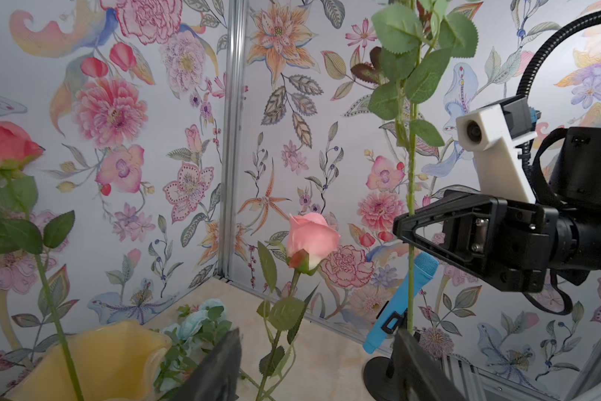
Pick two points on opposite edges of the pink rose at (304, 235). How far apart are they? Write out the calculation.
Physical size ≈ 5.2 cm
Edges: (289, 218), (325, 257)
Size in pixels = √((325 − 289)² + (257 − 218)²) = 53 px
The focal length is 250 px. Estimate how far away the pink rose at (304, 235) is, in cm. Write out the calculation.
Distance = focal length × physical size / size in pixels = 250 × 5.2 / 53 = 24.5 cm
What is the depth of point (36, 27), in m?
0.36
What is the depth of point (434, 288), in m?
0.68
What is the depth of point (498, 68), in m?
0.53
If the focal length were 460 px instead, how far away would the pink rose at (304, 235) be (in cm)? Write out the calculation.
Distance = focal length × physical size / size in pixels = 460 × 5.2 / 53 = 45.1 cm
